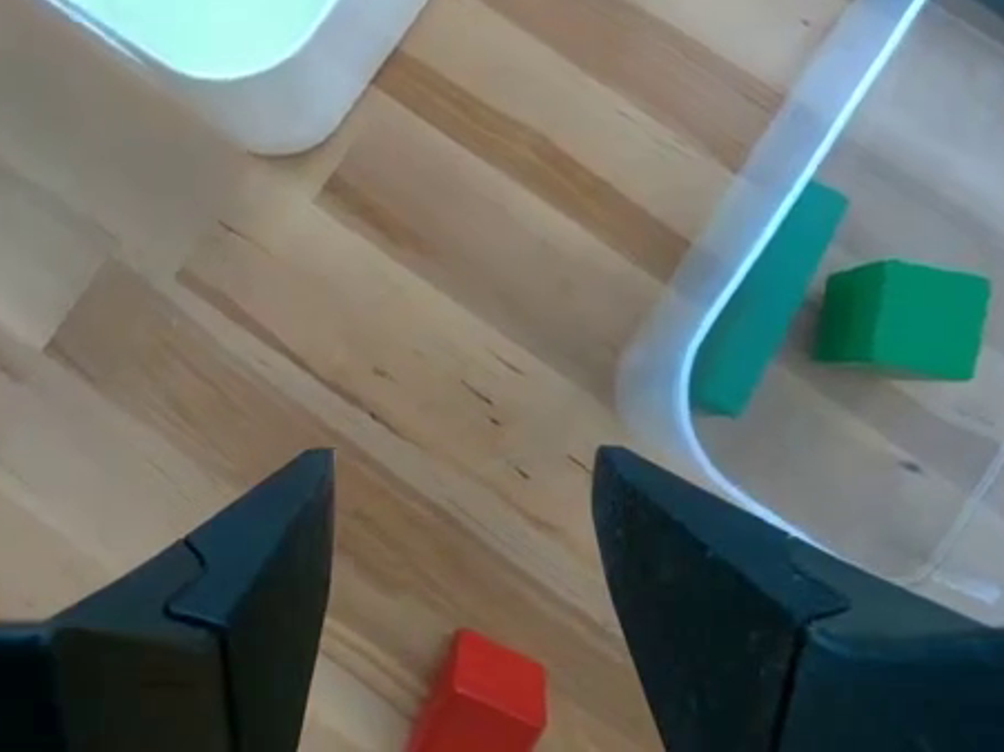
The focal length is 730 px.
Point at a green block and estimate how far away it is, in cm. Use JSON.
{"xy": [753, 325], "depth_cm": 21.2}
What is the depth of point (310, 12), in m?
0.240
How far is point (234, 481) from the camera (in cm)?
23.7
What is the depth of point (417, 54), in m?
0.242
